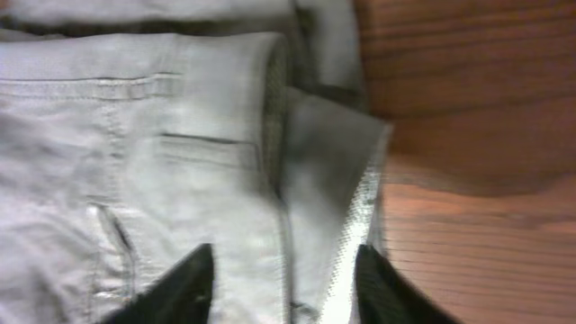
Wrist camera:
Query: How much do the fingers need to go left or right to get in line with the grey cloth near (148, 118), in millimetres? A rough figure will do.
Result: 64 mm to the left
Query: How much farther forward along the gripper's pointing direction is the grey cloth near (148, 118) than the fingertips, in millimetres? A rough figure will do.
Result: 60 mm
Query: In the wrist camera's image, what's the vertical gap between the grey cloth near (148, 118) and the gripper's pointing direction, in millimetres? A rough figure will do.
Result: 33 mm up
